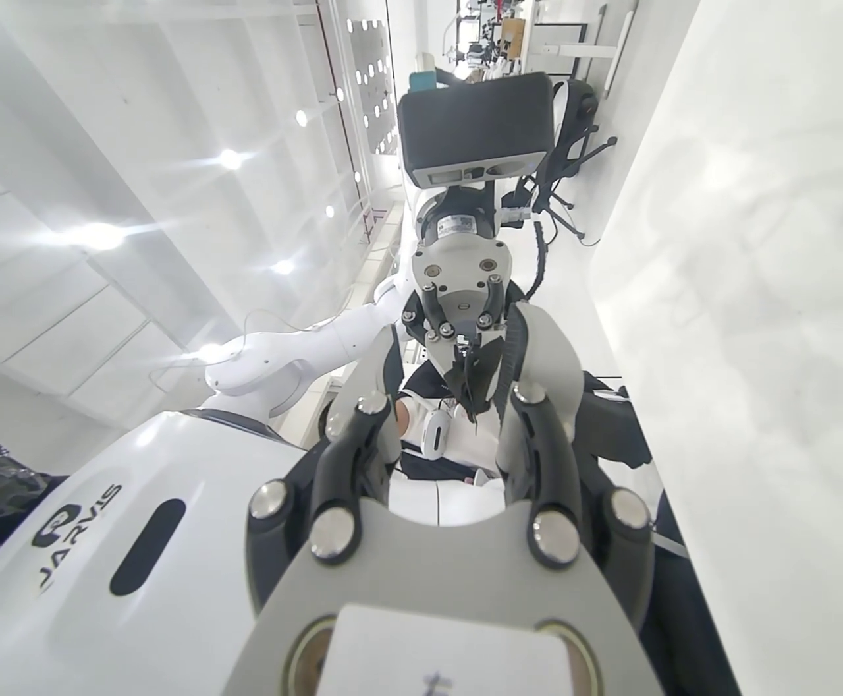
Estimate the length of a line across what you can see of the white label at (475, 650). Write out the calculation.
Actual size ≈ 3.7 cm
Endpoints: (328, 650), (566, 650)
Size in pixels = 566 - 328 = 238 px
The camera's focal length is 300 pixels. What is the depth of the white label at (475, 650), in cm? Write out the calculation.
Distance = focal length * actual size / size in pixels = 300 * 3.7 / 238 = 4.7 cm
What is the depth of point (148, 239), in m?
3.628
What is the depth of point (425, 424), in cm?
96.2
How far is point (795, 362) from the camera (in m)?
0.183
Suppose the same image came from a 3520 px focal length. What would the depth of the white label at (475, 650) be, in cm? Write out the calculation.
Distance = focal length * actual size / size in pixels = 3520 * 3.7 / 238 = 54.7 cm
